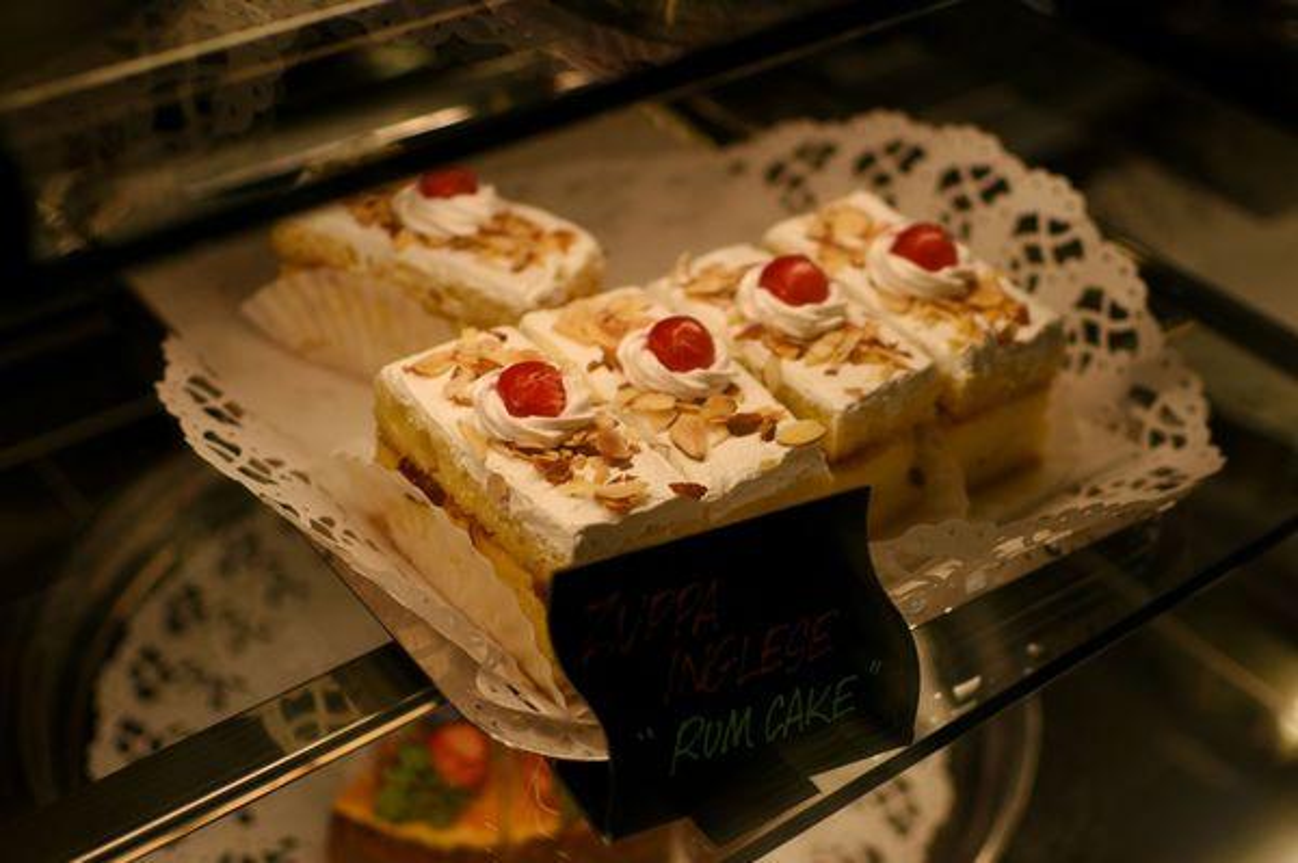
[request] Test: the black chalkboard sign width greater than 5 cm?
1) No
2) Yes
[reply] 2
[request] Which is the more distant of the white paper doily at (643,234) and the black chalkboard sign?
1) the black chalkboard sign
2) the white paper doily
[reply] 2
